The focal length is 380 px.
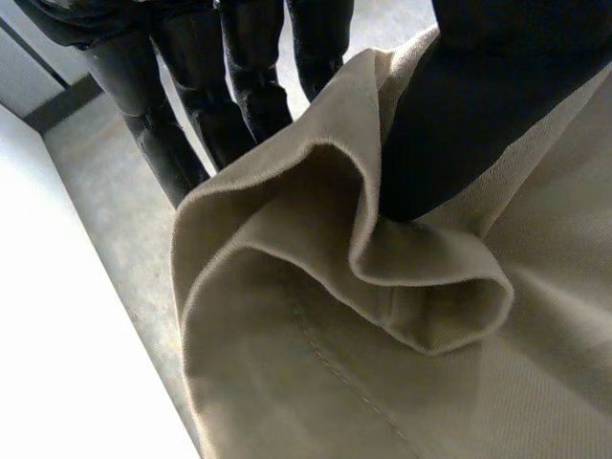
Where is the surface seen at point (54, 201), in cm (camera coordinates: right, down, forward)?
(-64.0, -8.0, 94.2)

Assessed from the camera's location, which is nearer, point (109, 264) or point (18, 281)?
point (18, 281)

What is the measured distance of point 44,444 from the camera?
48.3 centimetres

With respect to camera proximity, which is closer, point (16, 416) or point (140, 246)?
point (16, 416)

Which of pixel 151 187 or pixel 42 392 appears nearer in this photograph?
pixel 42 392

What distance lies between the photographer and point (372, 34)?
1094 mm

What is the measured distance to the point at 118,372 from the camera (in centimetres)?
70.9

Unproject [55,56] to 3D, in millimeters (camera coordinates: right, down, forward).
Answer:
(-723, -507, 1071)

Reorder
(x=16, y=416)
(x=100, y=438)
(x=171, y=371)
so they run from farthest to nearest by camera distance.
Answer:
(x=171, y=371)
(x=100, y=438)
(x=16, y=416)

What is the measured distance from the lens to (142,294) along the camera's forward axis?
888 millimetres

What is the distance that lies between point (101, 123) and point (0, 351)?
0.844m

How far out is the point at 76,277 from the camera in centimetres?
80.2

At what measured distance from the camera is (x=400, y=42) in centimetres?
105.8

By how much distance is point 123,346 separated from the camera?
778 millimetres

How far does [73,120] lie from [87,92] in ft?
0.339

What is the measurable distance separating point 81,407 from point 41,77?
3.236 feet

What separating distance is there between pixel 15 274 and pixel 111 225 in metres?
0.356

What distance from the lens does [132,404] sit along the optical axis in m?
0.684

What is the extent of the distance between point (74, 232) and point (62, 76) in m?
0.533

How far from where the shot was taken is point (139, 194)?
1.012 metres

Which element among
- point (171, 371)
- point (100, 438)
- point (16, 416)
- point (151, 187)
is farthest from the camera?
point (151, 187)

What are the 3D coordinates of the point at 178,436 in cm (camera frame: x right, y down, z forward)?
(-24.7, 39.2, 71.5)

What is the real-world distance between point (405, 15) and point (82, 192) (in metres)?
1.066
